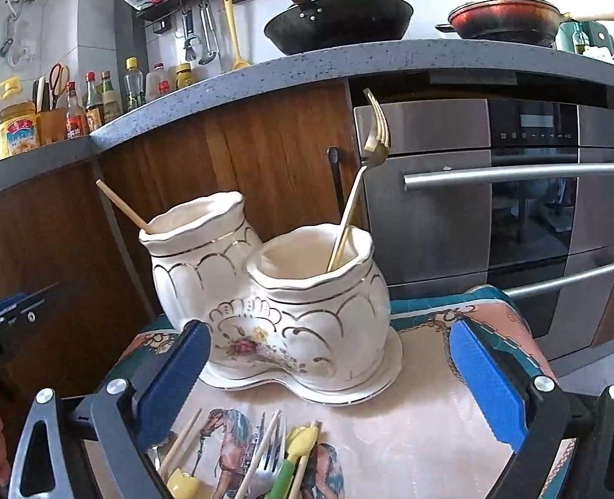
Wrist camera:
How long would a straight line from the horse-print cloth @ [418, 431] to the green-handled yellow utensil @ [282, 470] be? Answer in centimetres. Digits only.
9.6
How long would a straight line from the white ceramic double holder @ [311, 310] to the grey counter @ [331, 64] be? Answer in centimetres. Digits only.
31.5
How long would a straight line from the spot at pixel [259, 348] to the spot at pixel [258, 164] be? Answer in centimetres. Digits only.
30.2
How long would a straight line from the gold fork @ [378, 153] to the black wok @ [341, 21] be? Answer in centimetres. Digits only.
46.5
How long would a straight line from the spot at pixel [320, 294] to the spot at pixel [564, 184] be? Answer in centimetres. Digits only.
49.3
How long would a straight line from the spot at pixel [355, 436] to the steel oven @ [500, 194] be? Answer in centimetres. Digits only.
40.6
